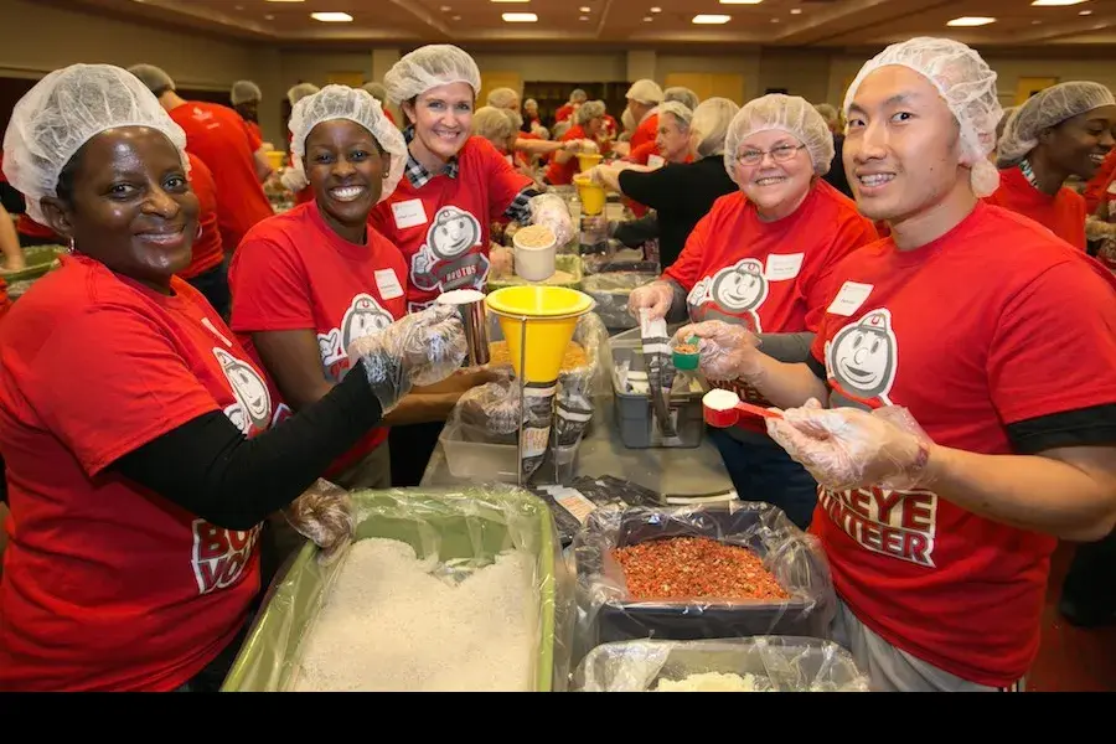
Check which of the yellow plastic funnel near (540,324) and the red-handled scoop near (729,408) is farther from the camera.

The yellow plastic funnel.

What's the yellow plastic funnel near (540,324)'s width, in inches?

6.3 inches.

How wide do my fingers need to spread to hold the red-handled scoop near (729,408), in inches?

2.1 inches.

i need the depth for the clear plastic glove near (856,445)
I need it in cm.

91.6 centimetres.

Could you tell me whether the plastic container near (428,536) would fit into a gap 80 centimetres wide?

Yep.

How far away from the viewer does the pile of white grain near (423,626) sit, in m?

1.189 metres.

